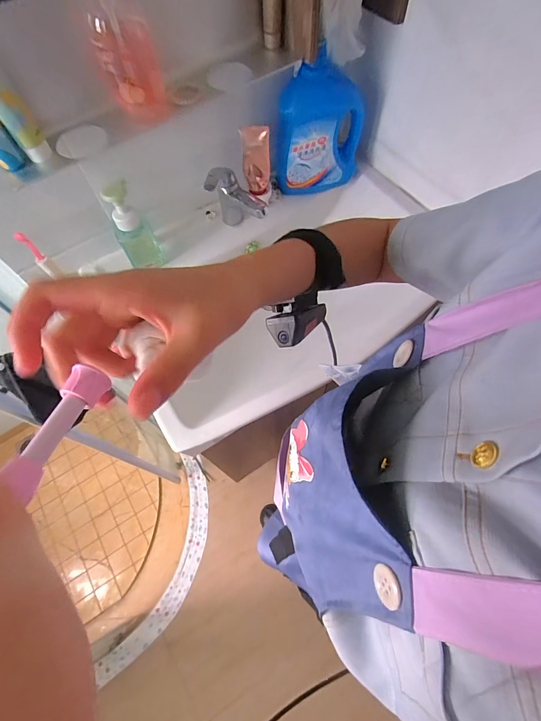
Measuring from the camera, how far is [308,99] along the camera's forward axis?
65.8 centimetres

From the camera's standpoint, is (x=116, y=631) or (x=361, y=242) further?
(x=116, y=631)

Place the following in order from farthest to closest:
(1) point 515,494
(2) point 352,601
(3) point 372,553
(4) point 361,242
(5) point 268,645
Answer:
(5) point 268,645 > (4) point 361,242 > (2) point 352,601 > (3) point 372,553 > (1) point 515,494

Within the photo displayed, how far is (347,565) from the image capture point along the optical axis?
0.811 ft

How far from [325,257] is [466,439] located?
0.566 feet

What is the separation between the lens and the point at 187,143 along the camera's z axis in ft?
2.112

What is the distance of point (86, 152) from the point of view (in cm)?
58.0

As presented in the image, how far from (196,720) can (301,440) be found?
138.5 cm

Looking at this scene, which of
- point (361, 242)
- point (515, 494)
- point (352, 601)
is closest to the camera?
point (515, 494)

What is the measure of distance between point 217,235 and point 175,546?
1.204m

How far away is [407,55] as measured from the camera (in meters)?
0.669

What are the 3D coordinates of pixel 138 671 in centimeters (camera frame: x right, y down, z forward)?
(-45.5, 107.3, 111.9)

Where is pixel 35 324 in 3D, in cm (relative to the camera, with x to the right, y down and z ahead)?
(-11.8, -1.7, 17.0)

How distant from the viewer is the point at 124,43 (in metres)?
0.476

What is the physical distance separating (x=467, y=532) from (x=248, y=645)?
53.88 inches

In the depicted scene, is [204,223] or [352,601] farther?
[204,223]

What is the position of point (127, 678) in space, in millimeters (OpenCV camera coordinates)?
(-488, 1088, 1108)

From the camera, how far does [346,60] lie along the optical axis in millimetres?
702

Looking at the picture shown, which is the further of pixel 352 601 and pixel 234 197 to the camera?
pixel 234 197

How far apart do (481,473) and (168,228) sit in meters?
0.791

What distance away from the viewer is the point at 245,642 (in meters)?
1.164

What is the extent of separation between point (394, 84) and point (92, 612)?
186.1 cm

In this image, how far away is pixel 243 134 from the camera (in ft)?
2.286
